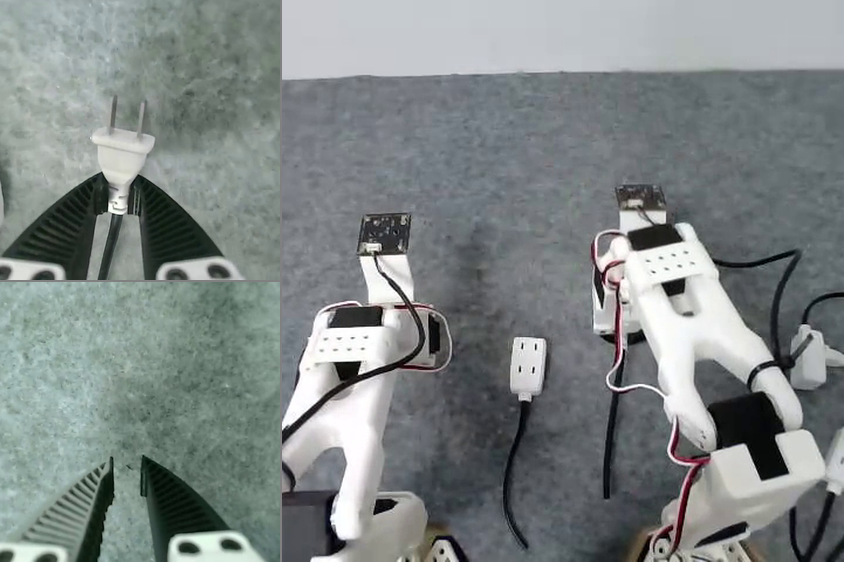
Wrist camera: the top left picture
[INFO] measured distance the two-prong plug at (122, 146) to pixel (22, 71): 6.0 centimetres.
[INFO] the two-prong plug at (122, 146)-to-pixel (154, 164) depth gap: 3.2 centimetres.
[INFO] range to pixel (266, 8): 11.2 centimetres.
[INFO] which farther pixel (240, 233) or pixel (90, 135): Pixel (240, 233).
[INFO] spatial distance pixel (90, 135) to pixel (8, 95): 4.4 centimetres.
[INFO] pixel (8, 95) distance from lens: 12.9 centimetres.
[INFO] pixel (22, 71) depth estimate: 12.4 centimetres.
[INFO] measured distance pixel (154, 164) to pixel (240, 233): 7.4 centimetres.
